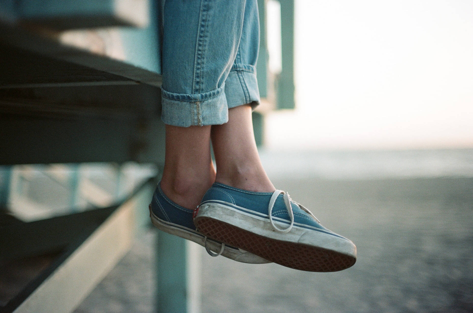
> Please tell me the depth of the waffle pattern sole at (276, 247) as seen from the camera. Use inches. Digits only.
30
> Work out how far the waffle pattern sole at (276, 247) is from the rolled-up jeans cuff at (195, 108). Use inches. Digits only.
10
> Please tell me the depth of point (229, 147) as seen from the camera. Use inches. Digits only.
31
